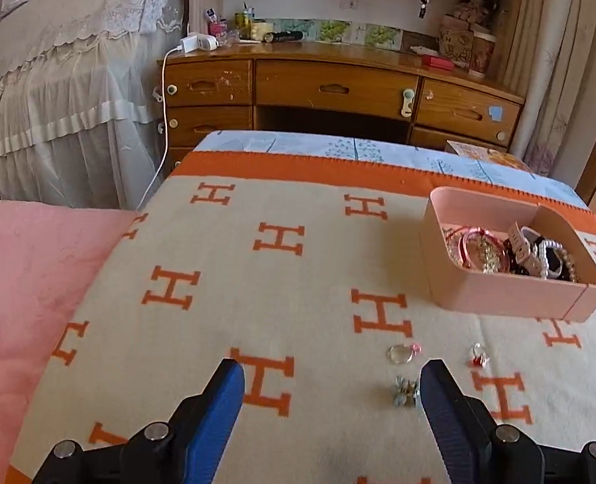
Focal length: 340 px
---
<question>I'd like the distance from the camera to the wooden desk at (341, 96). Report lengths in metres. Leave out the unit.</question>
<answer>0.950</answer>
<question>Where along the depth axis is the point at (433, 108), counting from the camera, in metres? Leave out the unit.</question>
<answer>0.908</answer>
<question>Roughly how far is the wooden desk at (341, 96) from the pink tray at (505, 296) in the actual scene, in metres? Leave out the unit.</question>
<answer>0.867</answer>
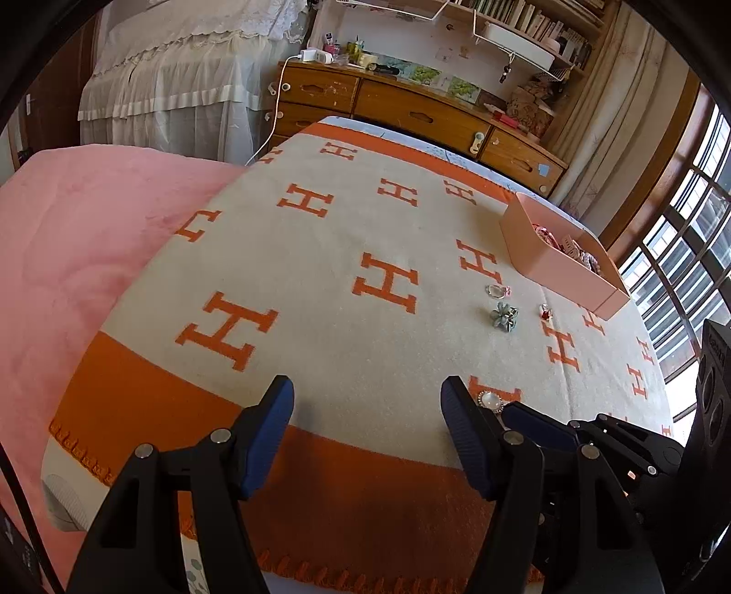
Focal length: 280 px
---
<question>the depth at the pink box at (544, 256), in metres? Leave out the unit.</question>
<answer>0.236</answer>
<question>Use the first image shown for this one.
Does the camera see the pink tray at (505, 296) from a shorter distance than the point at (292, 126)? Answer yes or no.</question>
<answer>Yes</answer>
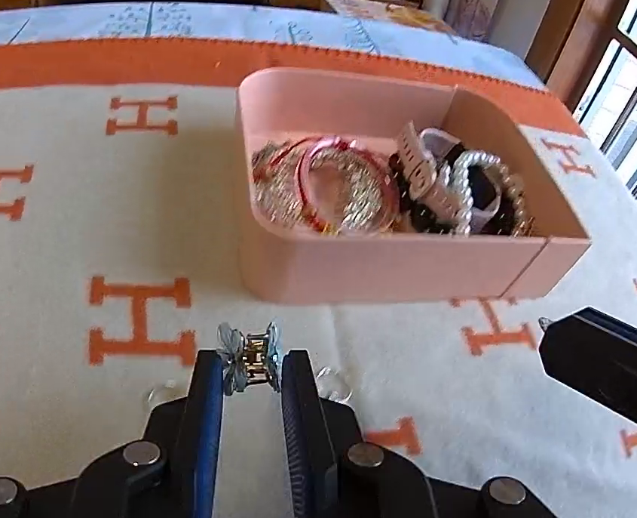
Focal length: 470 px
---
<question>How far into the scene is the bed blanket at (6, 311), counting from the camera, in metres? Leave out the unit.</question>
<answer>0.170</answer>
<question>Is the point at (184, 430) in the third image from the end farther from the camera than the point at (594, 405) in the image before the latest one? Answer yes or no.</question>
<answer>No</answer>
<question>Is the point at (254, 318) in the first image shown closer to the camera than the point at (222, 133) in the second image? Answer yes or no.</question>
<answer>Yes</answer>
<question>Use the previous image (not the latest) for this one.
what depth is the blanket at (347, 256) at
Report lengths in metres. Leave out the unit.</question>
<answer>0.210</answer>
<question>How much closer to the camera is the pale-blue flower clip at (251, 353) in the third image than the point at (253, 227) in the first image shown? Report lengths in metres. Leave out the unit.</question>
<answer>0.212</answer>
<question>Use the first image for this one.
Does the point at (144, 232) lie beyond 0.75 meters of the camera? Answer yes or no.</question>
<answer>No</answer>
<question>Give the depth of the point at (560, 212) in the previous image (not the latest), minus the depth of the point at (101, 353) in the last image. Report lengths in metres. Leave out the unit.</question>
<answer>0.309</answer>
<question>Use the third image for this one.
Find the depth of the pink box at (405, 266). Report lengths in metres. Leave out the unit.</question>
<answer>0.200</answer>
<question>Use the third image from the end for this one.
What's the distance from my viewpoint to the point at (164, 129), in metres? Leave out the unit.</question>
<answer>1.094</answer>
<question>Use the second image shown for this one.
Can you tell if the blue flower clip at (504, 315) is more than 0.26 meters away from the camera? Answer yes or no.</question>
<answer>No</answer>
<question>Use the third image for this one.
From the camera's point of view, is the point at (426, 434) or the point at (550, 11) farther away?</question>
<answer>point at (550, 11)</answer>
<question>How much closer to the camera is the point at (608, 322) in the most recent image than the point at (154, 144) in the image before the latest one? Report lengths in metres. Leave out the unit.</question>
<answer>0.767</answer>
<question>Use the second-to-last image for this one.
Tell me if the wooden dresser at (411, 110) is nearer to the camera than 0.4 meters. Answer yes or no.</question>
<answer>No</answer>
